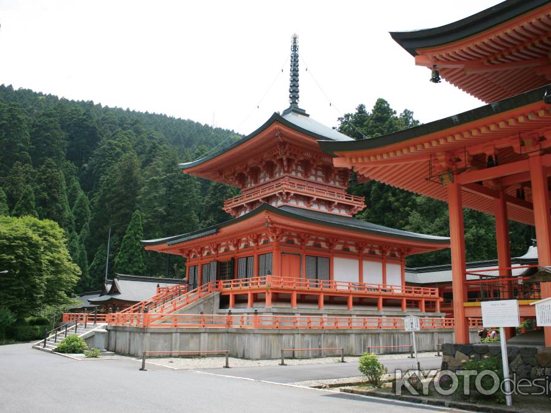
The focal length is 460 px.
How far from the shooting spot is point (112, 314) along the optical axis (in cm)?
2381

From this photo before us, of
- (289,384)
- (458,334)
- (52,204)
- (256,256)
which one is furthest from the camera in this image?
(52,204)

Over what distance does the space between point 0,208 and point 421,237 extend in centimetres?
5384

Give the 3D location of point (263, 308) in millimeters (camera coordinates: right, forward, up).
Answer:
(-592, 22147, -4893)

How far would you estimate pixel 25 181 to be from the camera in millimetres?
73199

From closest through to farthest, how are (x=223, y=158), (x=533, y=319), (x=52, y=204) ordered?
1. (x=533, y=319)
2. (x=223, y=158)
3. (x=52, y=204)

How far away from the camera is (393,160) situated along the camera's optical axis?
39.1 feet

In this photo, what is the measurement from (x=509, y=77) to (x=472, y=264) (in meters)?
30.8

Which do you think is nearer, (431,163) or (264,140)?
(431,163)

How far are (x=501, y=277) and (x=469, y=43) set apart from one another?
18.1 ft

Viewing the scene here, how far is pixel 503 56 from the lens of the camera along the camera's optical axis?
11.1 m

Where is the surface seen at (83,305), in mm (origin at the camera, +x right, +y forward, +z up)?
(-19005, 45992, -9817)

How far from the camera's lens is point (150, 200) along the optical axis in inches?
2966

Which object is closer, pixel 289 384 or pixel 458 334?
pixel 458 334

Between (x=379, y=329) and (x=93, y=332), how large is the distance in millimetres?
14823

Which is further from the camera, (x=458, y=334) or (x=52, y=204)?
(x=52, y=204)

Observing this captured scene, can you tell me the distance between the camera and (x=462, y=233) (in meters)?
11.2

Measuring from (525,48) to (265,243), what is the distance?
16953mm

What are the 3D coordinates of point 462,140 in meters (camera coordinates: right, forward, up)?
(4.28, 10.41, 1.52)

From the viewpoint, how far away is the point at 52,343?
26009 mm

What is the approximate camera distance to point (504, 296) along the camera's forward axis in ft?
44.9

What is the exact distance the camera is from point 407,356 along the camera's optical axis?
2222 cm

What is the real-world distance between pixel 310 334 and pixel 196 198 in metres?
56.1
